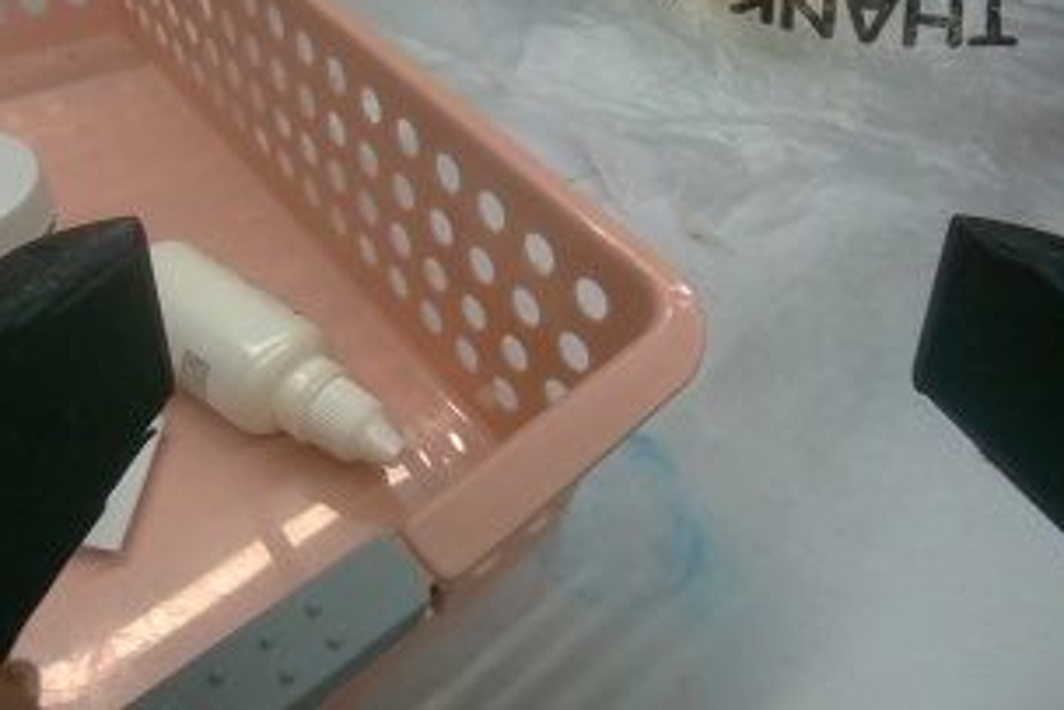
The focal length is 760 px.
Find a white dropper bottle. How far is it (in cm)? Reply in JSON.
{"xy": [250, 351], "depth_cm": 17.5}
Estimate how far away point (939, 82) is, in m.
0.34
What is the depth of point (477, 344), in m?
0.19
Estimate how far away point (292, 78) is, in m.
0.21
